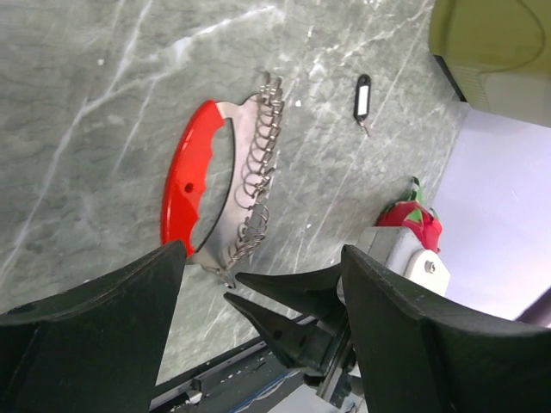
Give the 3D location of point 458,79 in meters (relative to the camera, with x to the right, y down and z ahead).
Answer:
(0.283, -0.199, 0.513)

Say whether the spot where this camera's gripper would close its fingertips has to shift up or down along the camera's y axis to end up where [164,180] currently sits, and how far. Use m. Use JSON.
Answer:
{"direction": "up", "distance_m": 0.036}

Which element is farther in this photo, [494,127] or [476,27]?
[494,127]

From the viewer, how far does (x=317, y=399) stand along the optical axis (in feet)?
2.086

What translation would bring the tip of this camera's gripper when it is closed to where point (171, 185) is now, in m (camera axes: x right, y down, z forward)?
(-0.060, -0.033, 0.068)

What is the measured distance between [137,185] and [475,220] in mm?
783

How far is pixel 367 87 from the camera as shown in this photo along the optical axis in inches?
14.08

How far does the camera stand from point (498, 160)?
731 millimetres

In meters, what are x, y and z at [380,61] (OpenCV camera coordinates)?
(0.116, -0.162, 0.367)

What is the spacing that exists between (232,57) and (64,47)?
101 mm

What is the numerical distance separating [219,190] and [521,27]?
1.217ft

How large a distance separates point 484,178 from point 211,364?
0.710 meters

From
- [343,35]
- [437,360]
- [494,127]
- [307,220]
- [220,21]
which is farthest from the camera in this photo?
[494,127]

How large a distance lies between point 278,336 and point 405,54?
366 millimetres

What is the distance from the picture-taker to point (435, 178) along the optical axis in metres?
0.710

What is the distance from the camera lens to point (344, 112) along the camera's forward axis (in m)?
0.351

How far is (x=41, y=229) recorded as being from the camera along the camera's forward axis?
173 mm

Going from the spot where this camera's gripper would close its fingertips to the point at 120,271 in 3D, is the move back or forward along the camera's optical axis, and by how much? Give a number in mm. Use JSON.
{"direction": "back", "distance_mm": 45}

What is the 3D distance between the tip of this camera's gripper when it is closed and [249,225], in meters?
0.152

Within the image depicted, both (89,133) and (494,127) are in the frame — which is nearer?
(89,133)

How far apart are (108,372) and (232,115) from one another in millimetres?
191

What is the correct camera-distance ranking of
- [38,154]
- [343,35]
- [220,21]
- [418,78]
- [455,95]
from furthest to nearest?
[455,95] > [418,78] > [343,35] > [220,21] > [38,154]

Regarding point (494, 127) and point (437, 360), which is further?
point (494, 127)

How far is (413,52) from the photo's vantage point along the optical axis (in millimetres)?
421

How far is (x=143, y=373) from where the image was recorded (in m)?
0.105

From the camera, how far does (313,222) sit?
0.386 metres

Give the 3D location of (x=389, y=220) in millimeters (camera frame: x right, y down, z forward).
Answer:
(176, 18, 514)
